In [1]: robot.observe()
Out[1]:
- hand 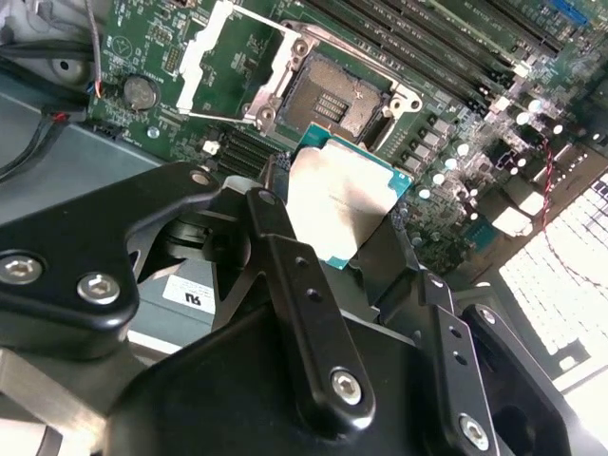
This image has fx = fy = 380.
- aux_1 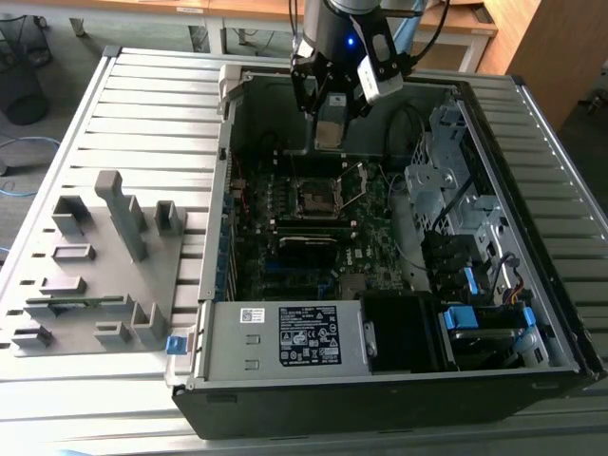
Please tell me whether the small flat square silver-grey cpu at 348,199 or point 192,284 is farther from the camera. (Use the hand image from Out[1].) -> Point 192,284.
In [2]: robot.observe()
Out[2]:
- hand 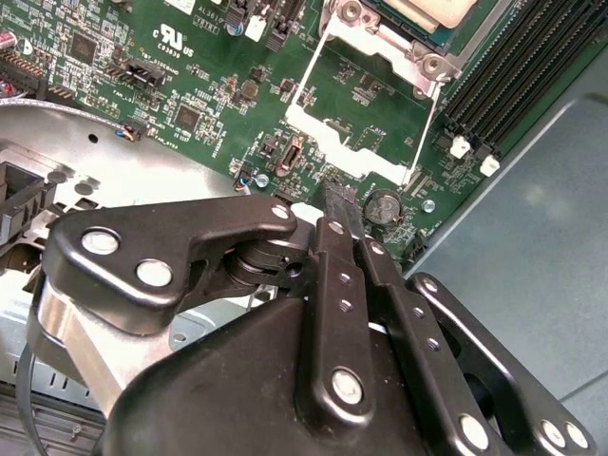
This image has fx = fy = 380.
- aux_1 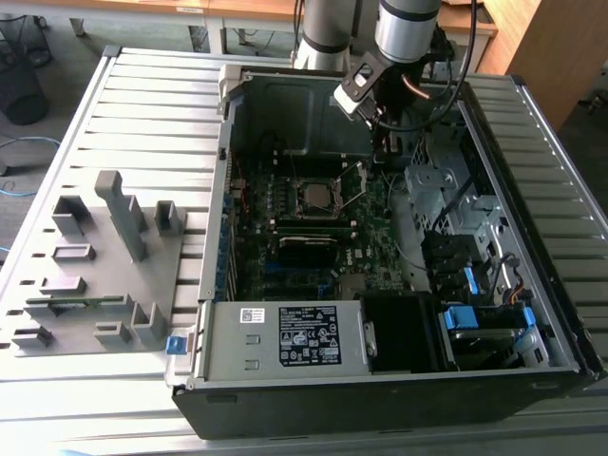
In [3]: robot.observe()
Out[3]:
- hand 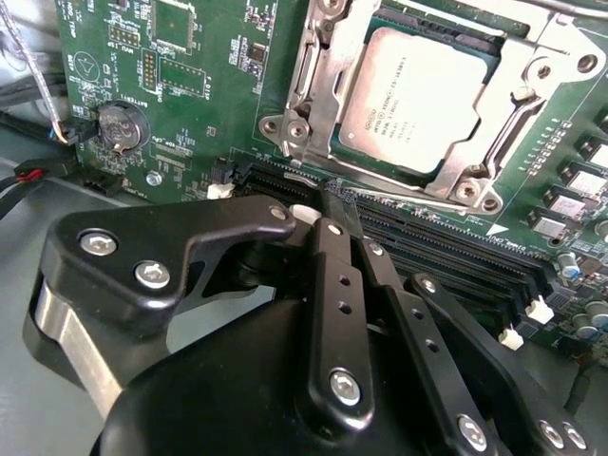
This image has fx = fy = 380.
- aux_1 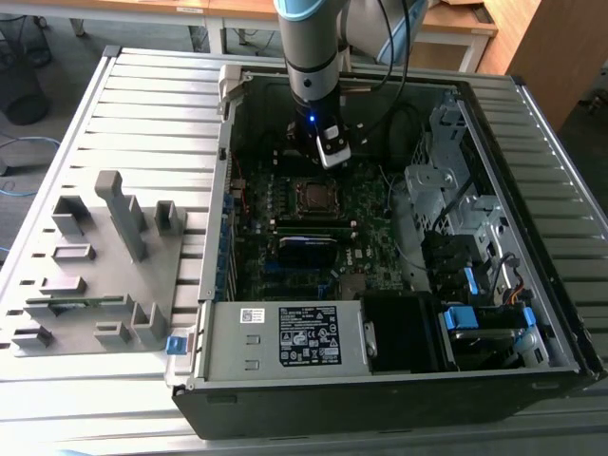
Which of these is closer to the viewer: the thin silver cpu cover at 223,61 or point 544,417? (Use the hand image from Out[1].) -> Point 544,417.
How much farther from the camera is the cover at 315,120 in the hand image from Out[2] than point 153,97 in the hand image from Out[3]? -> 41 mm.
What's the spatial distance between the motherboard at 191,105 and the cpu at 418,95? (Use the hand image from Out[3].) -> 92 mm.
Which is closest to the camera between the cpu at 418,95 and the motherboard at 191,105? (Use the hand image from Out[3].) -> The cpu.
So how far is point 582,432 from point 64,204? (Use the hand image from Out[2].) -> 260 mm.
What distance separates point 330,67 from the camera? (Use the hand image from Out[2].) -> 187 mm.
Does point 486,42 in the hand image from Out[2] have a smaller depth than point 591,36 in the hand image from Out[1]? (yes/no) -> Yes.
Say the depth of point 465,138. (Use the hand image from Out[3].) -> 132 mm.
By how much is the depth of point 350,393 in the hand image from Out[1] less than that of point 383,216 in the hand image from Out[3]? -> 100 mm.
